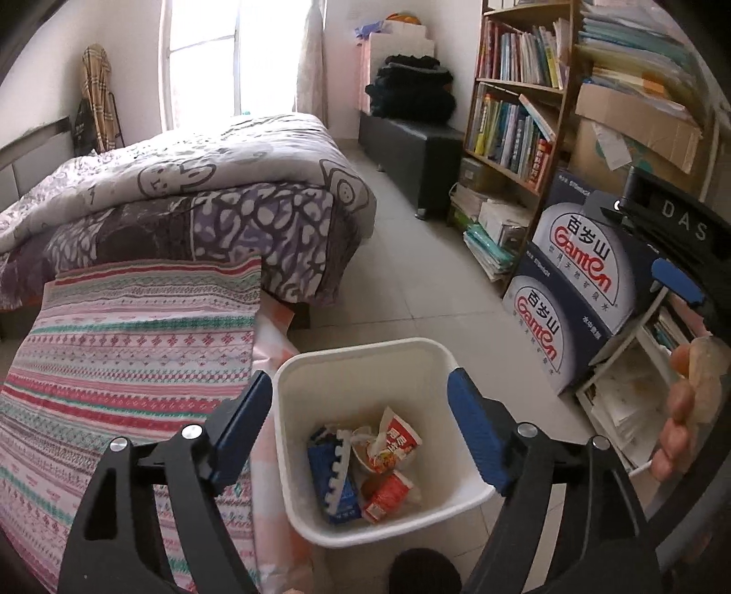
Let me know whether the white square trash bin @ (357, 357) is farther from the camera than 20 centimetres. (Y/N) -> Y
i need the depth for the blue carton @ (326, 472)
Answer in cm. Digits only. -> 39
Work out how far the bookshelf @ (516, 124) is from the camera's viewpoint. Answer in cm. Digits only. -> 69
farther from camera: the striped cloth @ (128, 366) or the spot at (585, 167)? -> spot at (585, 167)
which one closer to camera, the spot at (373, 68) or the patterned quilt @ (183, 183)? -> patterned quilt @ (183, 183)
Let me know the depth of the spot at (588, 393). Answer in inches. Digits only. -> 21
